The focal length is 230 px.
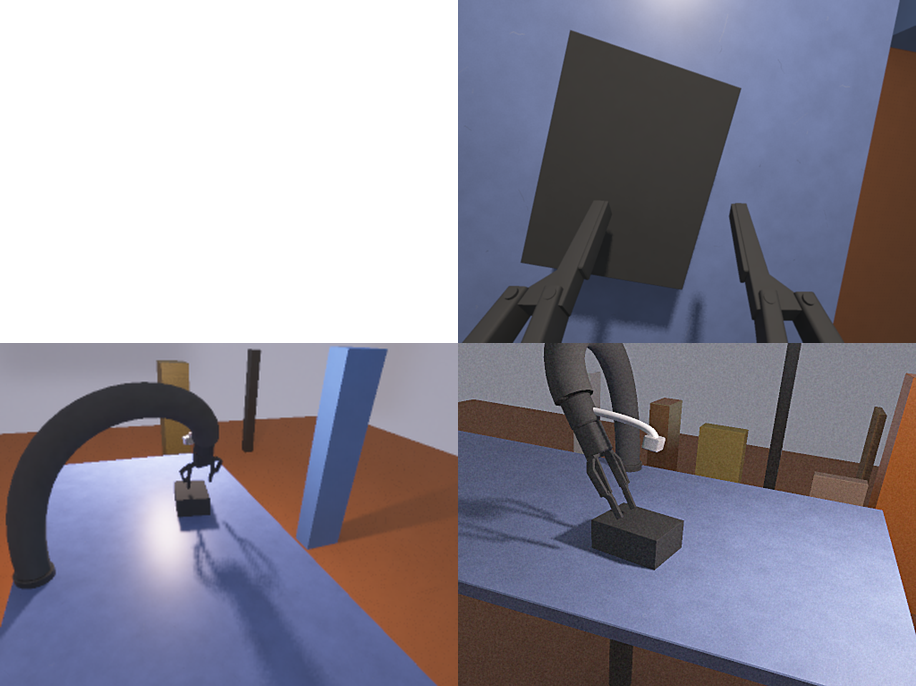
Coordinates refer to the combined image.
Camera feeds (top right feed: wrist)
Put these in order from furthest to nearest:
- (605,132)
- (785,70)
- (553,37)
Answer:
(785,70)
(553,37)
(605,132)

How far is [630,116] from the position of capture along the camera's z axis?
144mm

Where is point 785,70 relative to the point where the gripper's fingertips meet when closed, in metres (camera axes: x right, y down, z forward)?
(0.106, -0.120, 0.086)

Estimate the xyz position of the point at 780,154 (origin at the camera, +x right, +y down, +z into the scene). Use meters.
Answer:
(0.095, -0.017, 0.230)

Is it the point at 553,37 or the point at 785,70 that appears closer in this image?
the point at 553,37

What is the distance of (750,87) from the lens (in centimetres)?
21.7

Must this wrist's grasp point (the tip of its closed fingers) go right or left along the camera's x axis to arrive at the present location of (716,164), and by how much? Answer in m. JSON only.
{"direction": "right", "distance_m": 0.030}

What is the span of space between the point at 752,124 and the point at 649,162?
12.2 cm

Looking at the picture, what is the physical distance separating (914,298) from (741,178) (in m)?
2.03

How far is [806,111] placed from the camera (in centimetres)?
22.8

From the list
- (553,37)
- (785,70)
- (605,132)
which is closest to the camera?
(605,132)

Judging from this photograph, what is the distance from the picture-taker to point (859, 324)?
55.99 inches

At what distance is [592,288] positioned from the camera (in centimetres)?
22.3

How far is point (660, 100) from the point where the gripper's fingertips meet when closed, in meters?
0.07

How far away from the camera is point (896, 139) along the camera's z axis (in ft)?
4.17

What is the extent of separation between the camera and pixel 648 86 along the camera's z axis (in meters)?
0.14

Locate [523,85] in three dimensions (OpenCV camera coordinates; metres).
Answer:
(-0.136, -0.072, 0.190)

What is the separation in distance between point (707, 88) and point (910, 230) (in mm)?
1863

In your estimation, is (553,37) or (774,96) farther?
(774,96)

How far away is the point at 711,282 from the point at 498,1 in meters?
0.31

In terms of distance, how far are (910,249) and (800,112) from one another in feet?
5.90

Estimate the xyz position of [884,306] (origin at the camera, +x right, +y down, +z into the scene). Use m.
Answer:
(1.241, 0.849, 1.428)

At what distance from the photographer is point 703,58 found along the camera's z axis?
0.679ft

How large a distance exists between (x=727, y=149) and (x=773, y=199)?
0.07m

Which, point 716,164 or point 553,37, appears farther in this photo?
point 553,37

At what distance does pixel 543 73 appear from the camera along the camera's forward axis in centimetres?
19.1
